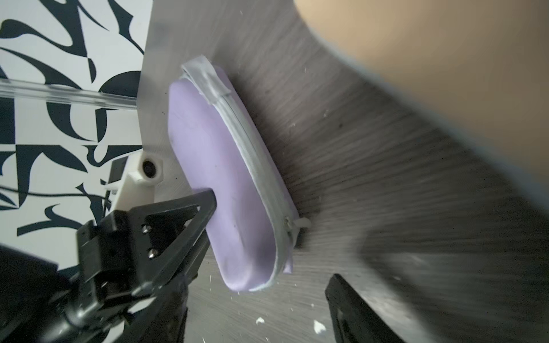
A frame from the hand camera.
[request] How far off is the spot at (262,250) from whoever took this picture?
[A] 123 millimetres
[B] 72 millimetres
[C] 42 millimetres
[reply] [A]
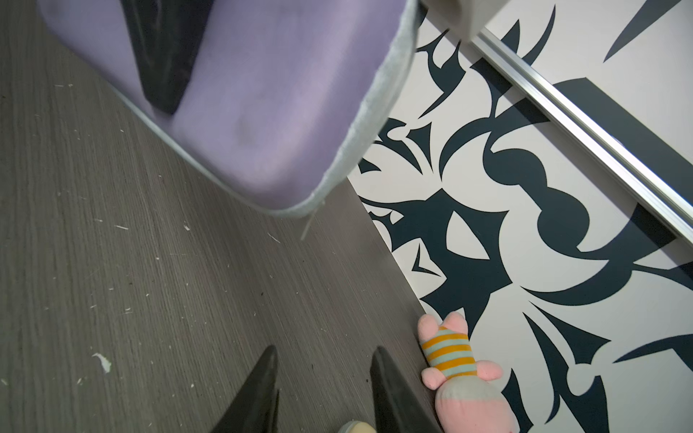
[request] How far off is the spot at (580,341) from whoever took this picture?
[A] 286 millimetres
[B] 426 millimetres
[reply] [B]
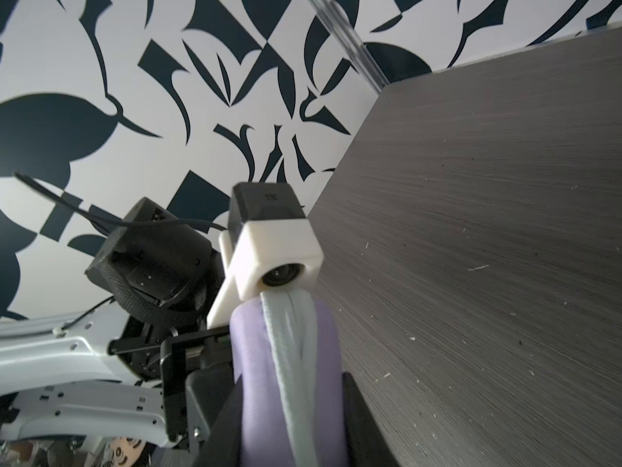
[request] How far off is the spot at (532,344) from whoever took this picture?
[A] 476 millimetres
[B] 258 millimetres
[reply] [B]
